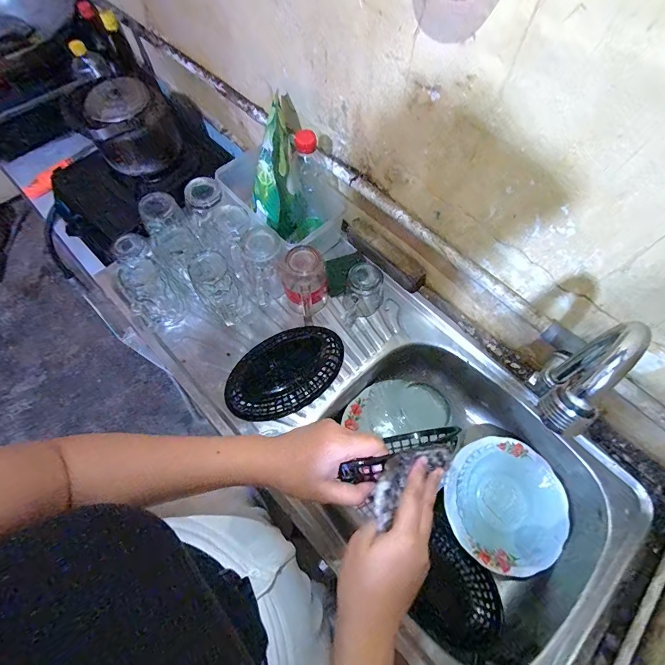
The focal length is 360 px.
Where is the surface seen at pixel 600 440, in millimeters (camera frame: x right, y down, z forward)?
(434, 176, 588)

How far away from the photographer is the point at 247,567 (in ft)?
1.229

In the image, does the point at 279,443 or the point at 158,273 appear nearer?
the point at 279,443

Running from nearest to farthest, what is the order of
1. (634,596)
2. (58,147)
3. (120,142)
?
1. (634,596)
2. (120,142)
3. (58,147)

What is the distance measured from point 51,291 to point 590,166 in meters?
1.720

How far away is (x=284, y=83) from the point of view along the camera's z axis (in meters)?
0.642

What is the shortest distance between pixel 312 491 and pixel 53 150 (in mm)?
1210

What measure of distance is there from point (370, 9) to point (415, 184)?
0.712 feet

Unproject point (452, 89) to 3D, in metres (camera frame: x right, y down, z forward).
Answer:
(0.139, -0.283, 0.422)

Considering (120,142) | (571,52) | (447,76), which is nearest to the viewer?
(571,52)

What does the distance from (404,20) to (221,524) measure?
1.977ft

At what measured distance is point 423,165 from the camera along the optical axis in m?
0.524

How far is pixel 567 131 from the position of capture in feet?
1.182

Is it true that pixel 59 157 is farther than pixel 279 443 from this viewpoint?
Yes

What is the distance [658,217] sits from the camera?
353 mm

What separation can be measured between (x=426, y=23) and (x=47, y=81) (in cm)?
101.9

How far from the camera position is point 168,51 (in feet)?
2.680

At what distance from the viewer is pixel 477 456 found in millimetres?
652

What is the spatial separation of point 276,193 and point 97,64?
26.51 inches

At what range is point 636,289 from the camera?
1.355 ft

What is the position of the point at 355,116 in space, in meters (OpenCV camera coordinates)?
(0.036, -0.335, 0.563)

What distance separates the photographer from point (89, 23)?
898mm
